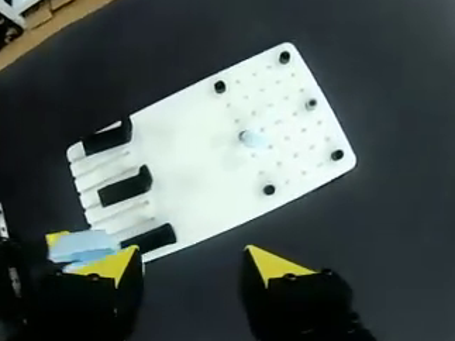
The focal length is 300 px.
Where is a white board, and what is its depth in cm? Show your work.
Position in the image: (213, 174)
Edges: (177, 93), (238, 225)
Size in pixels = sqrt((238 - 177)^2 + (225 - 93)^2) = 145 px
Real size ≈ 15.7 cm
Depth = focal length * real size / size in pixels = 300 * 15.7 / 145 = 32.5 cm
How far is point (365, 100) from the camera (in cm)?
29.9
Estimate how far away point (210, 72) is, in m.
0.333
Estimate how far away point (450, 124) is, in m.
0.274
